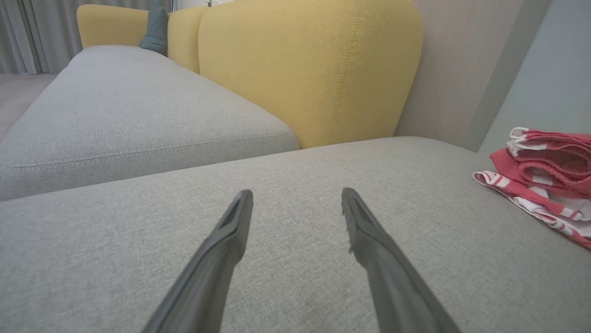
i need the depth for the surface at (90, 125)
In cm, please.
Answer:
37.1 centimeters
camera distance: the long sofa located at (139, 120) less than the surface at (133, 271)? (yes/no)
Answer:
no
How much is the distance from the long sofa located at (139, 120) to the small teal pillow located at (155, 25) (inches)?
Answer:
75.9 inches
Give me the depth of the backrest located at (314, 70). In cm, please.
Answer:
54.2 centimeters
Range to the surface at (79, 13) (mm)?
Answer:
1761 millimeters
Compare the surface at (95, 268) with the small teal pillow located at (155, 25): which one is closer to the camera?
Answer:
the surface at (95, 268)
